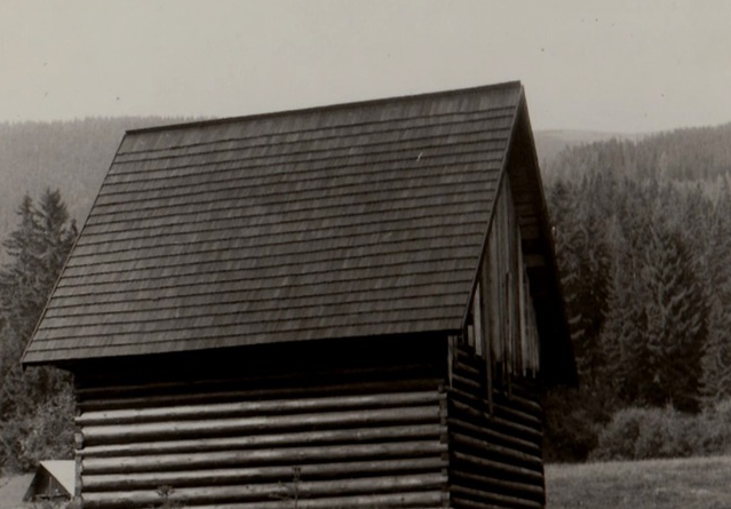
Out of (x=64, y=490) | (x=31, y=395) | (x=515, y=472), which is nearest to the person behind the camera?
(x=515, y=472)

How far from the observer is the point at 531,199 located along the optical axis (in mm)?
24347

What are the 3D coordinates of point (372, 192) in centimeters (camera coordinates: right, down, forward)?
(12, -108, 2218)

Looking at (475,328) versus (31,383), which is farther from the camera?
(31,383)

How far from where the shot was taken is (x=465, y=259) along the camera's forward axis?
791 inches

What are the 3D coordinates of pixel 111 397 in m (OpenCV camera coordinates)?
(-4.42, 2.49, 22.00)

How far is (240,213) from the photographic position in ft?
75.0

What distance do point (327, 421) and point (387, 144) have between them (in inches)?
216

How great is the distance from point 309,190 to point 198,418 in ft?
14.9

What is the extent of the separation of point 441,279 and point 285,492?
167 inches

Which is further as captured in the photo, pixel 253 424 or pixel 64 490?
pixel 64 490

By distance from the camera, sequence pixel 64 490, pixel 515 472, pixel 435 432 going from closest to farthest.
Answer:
pixel 435 432
pixel 515 472
pixel 64 490

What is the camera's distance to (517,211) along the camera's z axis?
2461 cm

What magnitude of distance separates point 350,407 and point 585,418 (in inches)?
1957

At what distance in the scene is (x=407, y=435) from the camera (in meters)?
20.1

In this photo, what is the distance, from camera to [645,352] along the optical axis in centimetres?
7772

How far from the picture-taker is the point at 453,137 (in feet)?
74.0

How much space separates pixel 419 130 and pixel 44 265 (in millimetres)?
59184

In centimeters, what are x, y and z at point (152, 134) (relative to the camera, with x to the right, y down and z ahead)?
(-432, -244, 2578)

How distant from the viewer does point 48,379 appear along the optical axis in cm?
6797

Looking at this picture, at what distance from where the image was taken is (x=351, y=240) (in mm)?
21386

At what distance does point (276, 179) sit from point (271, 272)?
2.52 meters

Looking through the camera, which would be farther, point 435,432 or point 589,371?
point 589,371
